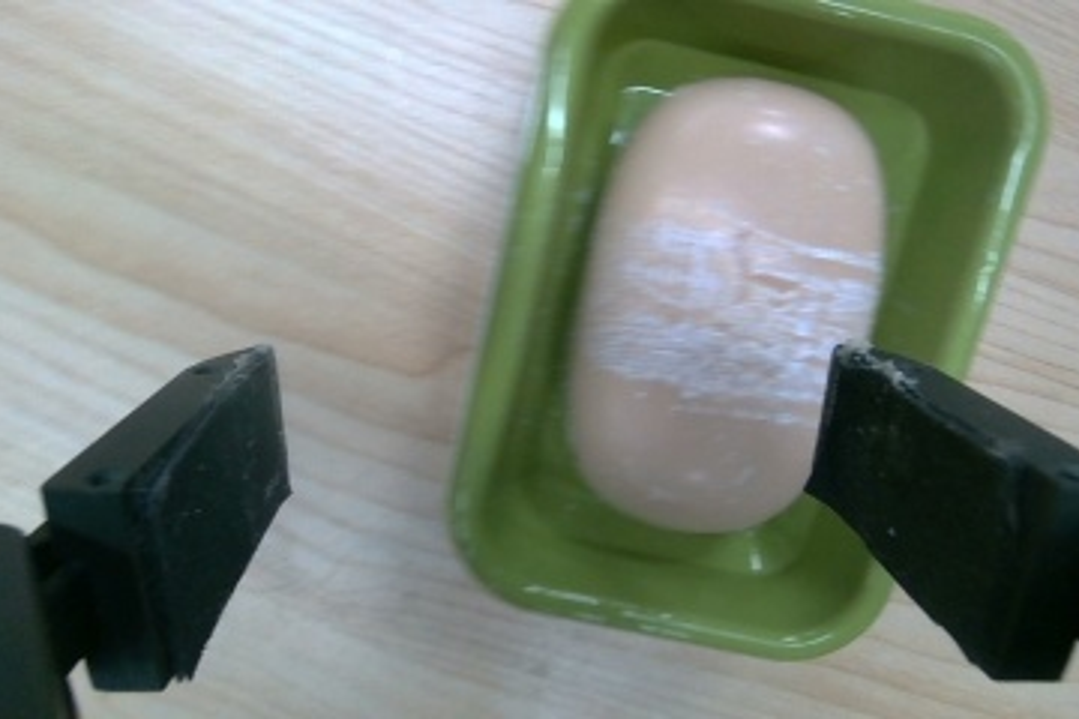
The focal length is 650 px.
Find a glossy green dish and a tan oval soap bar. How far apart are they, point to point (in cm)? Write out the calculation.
Glossy green dish: at (774, 591), depth ≈ 13.5 cm
Tan oval soap bar: at (732, 274), depth ≈ 11.8 cm
Difference across the image ≈ 6.5 cm
Depth difference = 13.5 - 11.8 = 1.7 cm
Distance = sqrt(difference across the image^2 + depth difference^2) = sqrt(6.5^2 + 1.7^2) = 6.7 cm
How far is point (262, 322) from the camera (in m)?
0.160
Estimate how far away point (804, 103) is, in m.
0.119
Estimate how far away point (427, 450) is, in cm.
16.4
